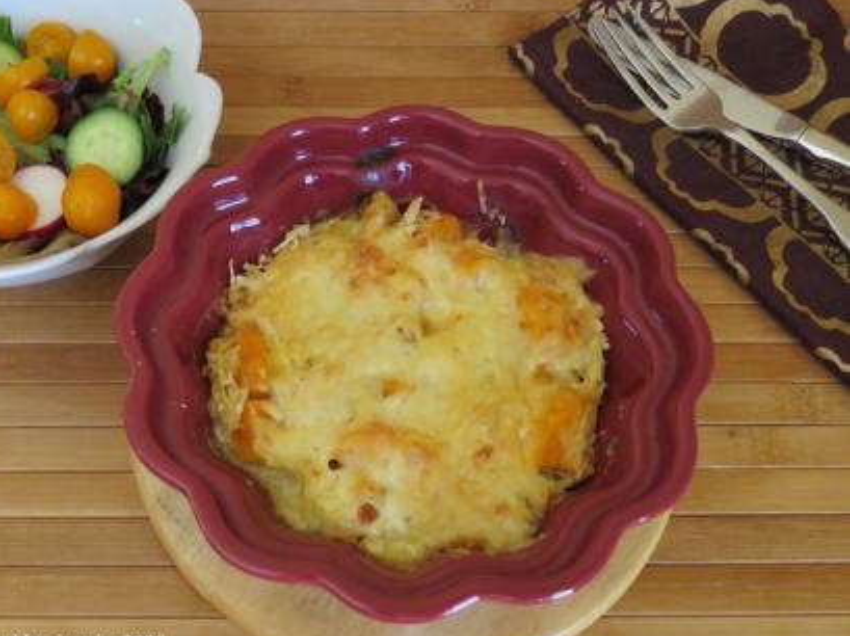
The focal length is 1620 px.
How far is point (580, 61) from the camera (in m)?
0.78
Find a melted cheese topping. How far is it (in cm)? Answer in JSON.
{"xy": [408, 381], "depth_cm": 60.9}
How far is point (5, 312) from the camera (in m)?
0.72
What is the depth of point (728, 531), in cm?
66.0
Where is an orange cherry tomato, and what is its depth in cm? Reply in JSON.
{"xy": [90, 200], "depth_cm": 68.0}
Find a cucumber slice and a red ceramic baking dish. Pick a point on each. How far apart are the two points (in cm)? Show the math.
Cucumber slice: at (107, 144), depth ≈ 70.1 cm
Red ceramic baking dish: at (462, 190), depth ≈ 65.5 cm
Gap in the image plane ≈ 15.1 cm
Depth gap = 70.1 - 65.5 = 4.6 cm
Straight-line distance = √(gap in the image plane² + depth gap²) = √(15.1² + 4.6²) = 15.8 cm
